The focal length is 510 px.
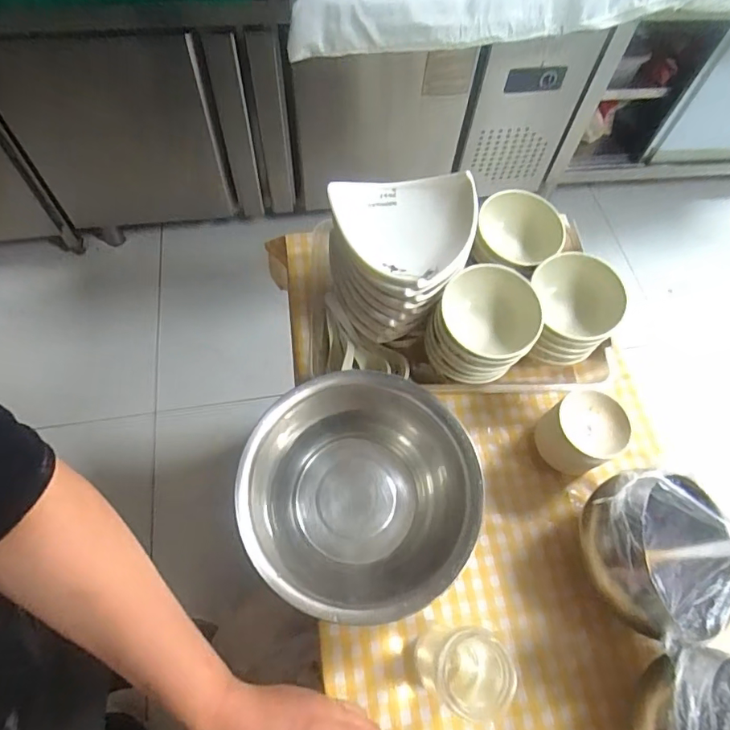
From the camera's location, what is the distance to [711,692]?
1.538 feet

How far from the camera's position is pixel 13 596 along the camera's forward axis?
1.207 ft

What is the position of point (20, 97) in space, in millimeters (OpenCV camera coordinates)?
(-806, -627, 1162)

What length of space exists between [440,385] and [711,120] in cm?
167.8

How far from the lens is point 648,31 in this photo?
1359mm

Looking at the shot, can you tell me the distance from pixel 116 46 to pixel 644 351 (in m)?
1.669

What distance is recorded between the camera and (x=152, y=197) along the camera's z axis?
143.0 cm

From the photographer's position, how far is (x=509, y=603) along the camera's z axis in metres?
0.612

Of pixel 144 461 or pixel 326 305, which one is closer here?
pixel 326 305

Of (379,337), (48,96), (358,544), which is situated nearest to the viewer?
(358,544)

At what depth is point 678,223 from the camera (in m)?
1.822

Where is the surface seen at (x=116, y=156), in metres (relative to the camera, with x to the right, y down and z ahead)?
(-0.651, -0.547, 1.303)

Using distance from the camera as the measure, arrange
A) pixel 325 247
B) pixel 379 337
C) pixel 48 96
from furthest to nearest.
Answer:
1. pixel 48 96
2. pixel 325 247
3. pixel 379 337

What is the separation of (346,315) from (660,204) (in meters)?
1.661

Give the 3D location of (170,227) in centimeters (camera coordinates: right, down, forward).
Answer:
(-66.3, -47.2, 170.7)

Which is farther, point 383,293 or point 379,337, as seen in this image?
point 379,337

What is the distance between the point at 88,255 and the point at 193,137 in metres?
0.688

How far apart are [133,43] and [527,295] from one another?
1.021 m

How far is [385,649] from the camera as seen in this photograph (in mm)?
588

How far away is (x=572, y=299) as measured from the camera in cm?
68.9

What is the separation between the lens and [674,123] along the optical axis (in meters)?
1.661

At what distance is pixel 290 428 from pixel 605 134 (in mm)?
1662

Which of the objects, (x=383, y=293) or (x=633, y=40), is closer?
(x=383, y=293)
